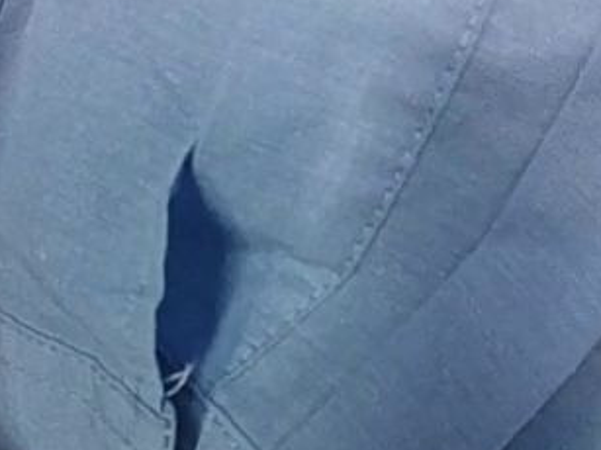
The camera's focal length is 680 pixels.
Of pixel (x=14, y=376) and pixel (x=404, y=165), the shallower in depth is pixel (x=404, y=165).
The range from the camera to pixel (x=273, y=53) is 100 mm.
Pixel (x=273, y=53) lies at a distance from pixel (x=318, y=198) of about 23 mm.
